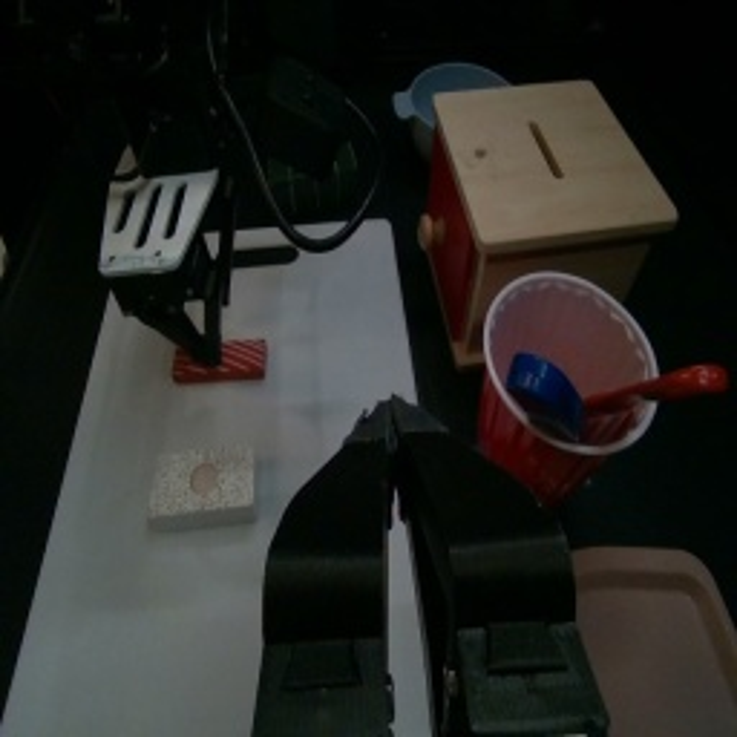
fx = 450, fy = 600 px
(1) Looking at this photo, what's the depth of the spot at pixel (53, 387)?
Solution: 0.379 m
(2) Could you work out the distance between the spot at pixel (84, 329) and the spot at pixel (90, 243)?
Solution: 0.098 m
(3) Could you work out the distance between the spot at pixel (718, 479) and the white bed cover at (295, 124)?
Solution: not visible
(4) Is the distance from the camera to the cup at (525, 453) greater than the distance to the spot at pixel (372, 528)? (yes/no)
Solution: yes
